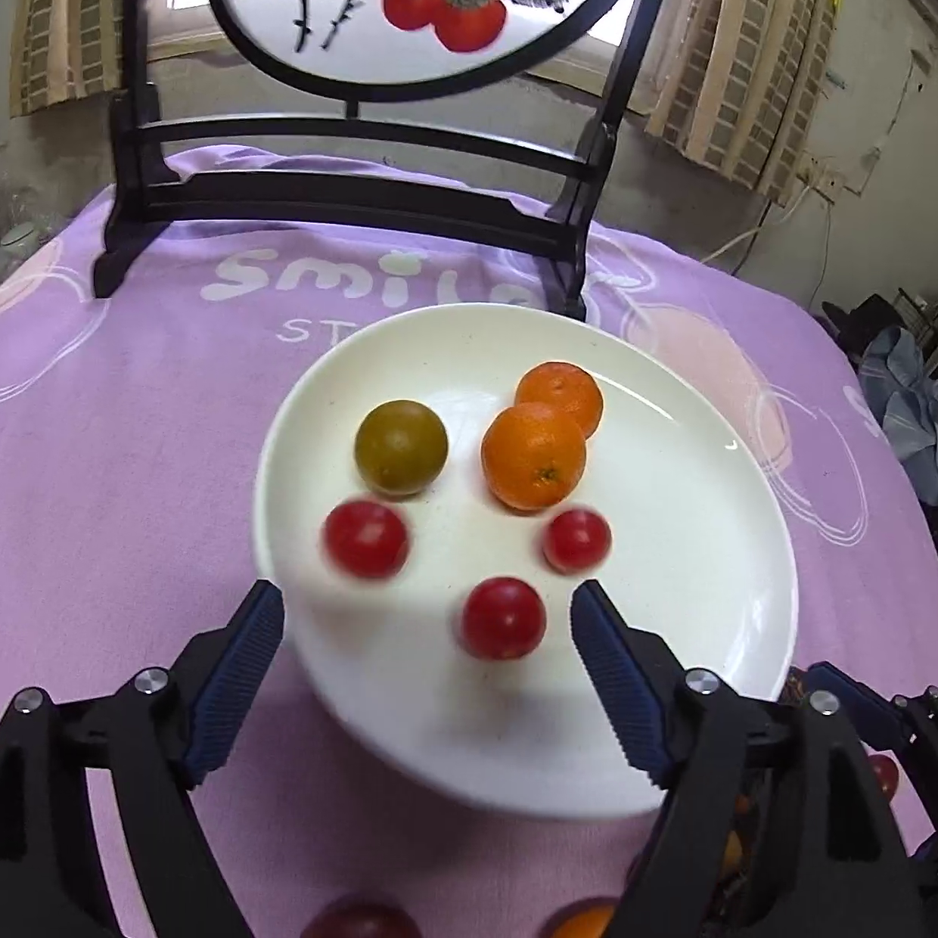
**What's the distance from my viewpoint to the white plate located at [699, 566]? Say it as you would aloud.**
eight inches

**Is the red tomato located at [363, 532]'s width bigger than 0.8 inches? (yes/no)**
yes

